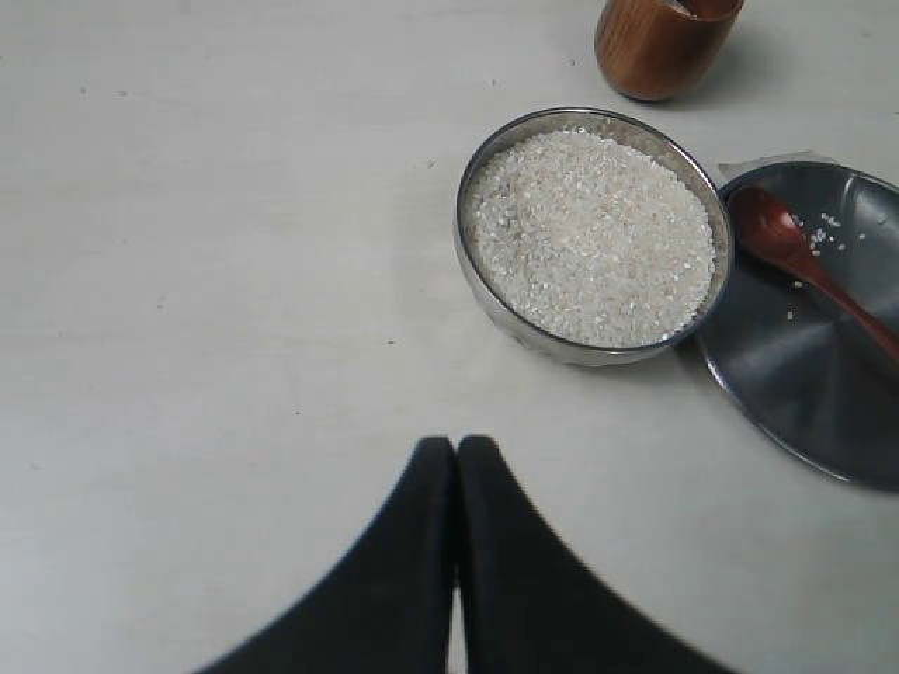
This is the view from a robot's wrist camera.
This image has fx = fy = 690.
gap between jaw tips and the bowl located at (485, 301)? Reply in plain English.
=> I'd put it at 21.2cm.
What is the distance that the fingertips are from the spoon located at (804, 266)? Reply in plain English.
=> About 35.0cm from the spoon located at (804, 266).
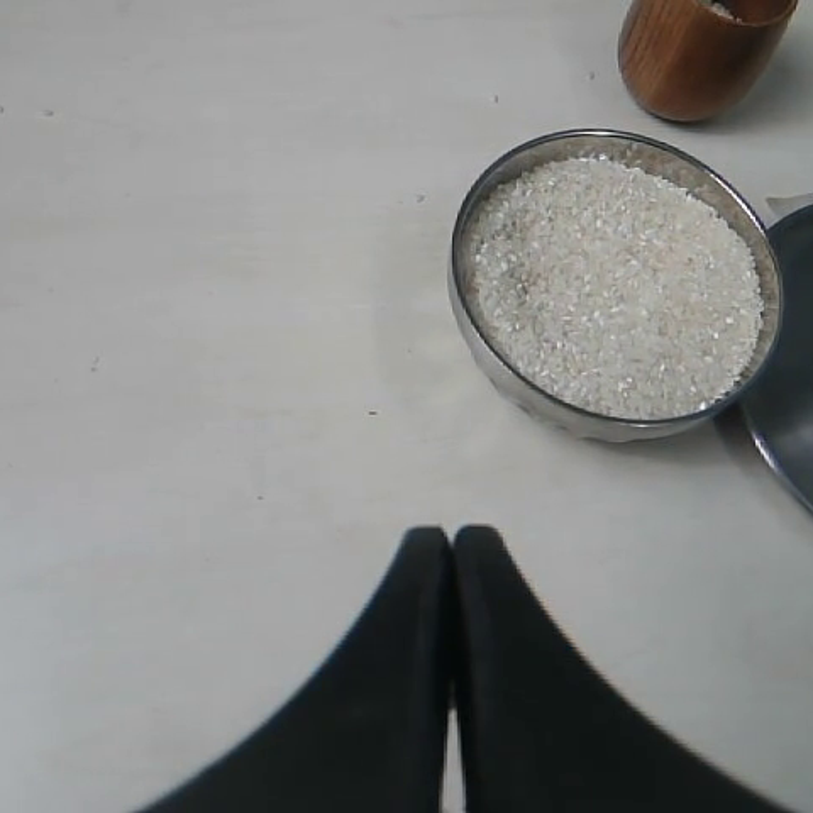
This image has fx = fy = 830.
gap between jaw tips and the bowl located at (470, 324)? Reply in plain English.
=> I'd put it at 20.3cm.
